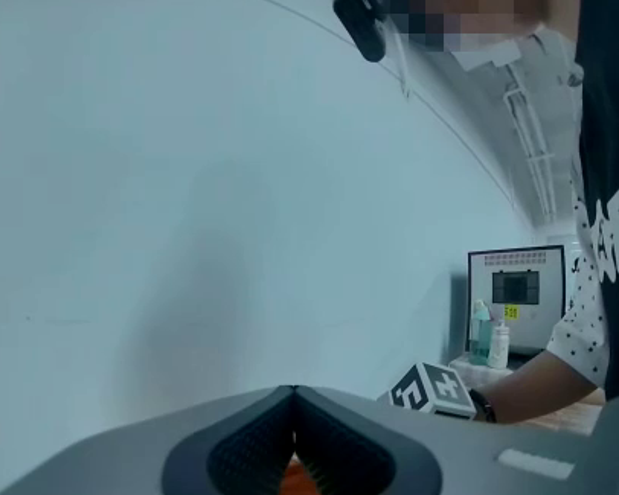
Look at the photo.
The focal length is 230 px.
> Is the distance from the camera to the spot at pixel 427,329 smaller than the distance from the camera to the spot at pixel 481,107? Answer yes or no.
yes
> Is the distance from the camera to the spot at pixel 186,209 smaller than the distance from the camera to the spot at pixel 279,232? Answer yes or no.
yes
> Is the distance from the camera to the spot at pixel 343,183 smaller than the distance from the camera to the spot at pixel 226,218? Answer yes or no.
no
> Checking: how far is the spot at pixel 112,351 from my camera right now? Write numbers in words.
thirty-one centimetres
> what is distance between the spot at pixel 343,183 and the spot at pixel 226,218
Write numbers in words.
thirty-nine centimetres
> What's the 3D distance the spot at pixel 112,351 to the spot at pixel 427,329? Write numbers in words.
one hundred eight centimetres
